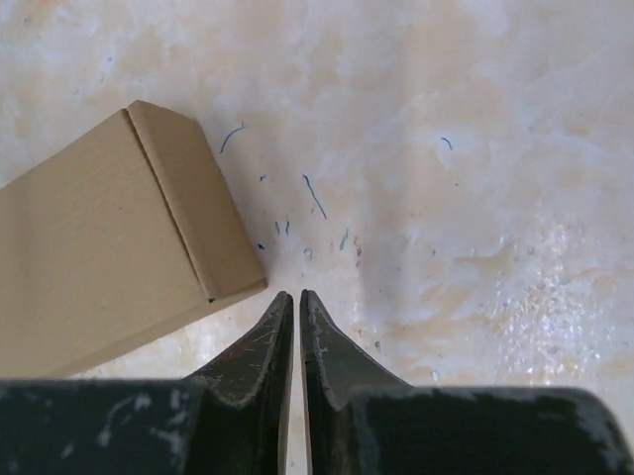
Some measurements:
[request] Camera distance of point (449, 351)? (in cm) A rough figure will do.
[reply] 20
[request] What is the Euclidean distance between point (367, 322) and point (558, 416)? (in cm) A rough figure will do.
[reply] 18
[request] I'm wondering how far point (376, 40) is from point (526, 207). (in cm) A rough figure will do.
[reply] 10
[request] Measured from the camera, is point (558, 416) farther than point (421, 171)? Reply YES or NO.
[reply] NO
[request] what depth is point (376, 40) at
(in cm) A rough figure will do.
[reply] 20
[request] What's the distance between point (421, 171) and point (449, 351)? (in cm) A rough figure will do.
[reply] 8
[request] Estimate depth: point (470, 57). (in cm) A rough figure will do.
[reply] 19
